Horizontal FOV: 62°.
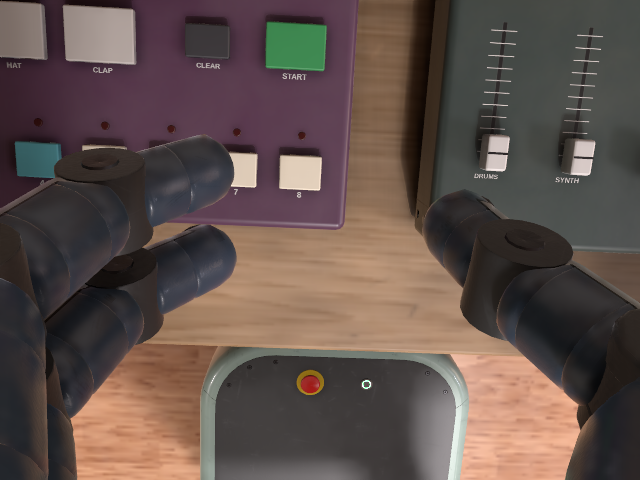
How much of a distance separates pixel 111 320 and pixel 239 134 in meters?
0.191

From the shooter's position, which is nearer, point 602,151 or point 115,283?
point 115,283

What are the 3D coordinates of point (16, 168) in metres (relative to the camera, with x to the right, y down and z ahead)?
(-0.160, -0.038, 0.281)

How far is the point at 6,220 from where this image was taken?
0.261 feet

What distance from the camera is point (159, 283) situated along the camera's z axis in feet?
0.376

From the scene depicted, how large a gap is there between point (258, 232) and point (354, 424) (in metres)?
0.707

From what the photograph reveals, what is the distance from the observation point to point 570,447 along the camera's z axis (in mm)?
1272

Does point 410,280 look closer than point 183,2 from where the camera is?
No

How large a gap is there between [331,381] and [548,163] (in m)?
0.713

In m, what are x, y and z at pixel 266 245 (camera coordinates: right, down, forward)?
(-0.034, 0.003, 0.336)

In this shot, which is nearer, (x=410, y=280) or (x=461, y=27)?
(x=461, y=27)

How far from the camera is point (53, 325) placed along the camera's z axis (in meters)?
0.094

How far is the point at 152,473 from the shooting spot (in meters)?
1.255

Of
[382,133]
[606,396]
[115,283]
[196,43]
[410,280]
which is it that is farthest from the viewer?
[410,280]

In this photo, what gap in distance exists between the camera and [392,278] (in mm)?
343

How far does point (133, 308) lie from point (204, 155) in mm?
34

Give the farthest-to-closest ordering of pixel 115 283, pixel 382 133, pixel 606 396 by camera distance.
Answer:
pixel 382 133
pixel 115 283
pixel 606 396

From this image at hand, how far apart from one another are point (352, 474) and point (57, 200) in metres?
0.992

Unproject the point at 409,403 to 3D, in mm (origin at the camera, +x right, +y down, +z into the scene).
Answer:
(158, 289, 943)

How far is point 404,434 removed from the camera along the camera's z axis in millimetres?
957

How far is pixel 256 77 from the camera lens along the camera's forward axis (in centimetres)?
27.4

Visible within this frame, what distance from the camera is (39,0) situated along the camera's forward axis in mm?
263

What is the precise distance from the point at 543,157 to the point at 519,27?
6.7 cm
